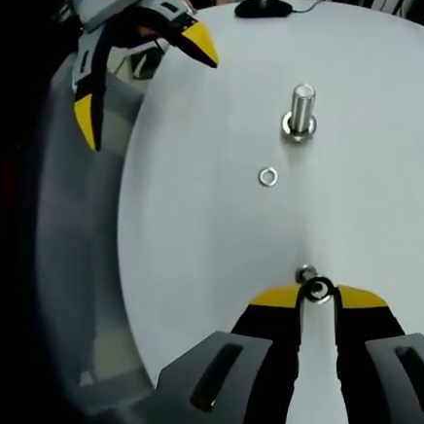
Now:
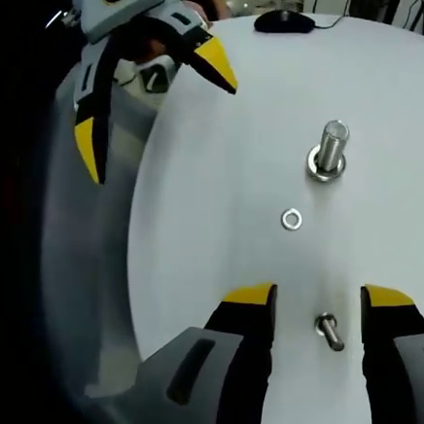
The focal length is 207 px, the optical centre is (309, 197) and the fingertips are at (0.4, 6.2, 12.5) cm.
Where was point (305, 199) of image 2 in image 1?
[280, 159]
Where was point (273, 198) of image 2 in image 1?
[251, 159]
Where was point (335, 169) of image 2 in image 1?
[307, 130]
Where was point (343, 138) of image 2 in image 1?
[310, 97]
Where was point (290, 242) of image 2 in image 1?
[266, 200]
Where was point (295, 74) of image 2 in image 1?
[272, 52]
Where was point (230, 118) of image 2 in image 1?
[212, 91]
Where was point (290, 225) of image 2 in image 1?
[267, 182]
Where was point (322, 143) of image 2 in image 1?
[293, 105]
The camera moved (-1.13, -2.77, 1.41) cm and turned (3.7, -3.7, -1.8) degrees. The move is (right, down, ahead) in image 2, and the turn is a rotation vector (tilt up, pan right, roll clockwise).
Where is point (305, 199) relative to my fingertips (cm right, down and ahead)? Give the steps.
Same point in image 1: (280, 159)
Lens distortion: small
Corrected for the turn = (280, 159) rotated by (-3.7, 3.7, 1.8) degrees = (295, 172)
Shift in y = 172 - 199 = -27 px
Pixels from centre = 172 - 197 = -25 px
Depth = (focal length * move down - pixels from centre * move ahead) / shift = (207 * (-2.77) - (-25) * 1.41) / (-27) = (-573.39 - (-35.25)) / (-27) = -538.14 / (-27) = 19.9 cm
Right of the camera = (x - centre x) * depth / focal length = (305 - 309) * 19.9 / 207 = -0.4 cm
Down from the camera = (y - centre y) * depth / focal length = (199 - 197) * 19.9 / 207 = 0.2 cm
Offset = (right, down, depth) - fingertips = (-0.4, 0.2, 19.9) - (0.4, 6.2, 12.5) = (-0.8, -6.0, 7.4) cm
Between the fingers? no
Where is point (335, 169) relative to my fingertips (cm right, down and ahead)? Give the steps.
Same point in image 1: (307, 130)
Lens distortion: too large to triangulate
Depth: about 18.6 cm
Right of the camera = (x - centre x) * depth / focal length = (335 - 309) * 18.6 / 207 = 2.3 cm
Down from the camera = (y - centre y) * depth / focal length = (169 - 197) * 18.6 / 207 = -2.5 cm
Offset = (right, down, depth) - fingertips = (2.3, -2.5, 18.6) - (0.4, 6.2, 12.5) = (1.9, -8.7, 6.1) cm
Between the fingers? no
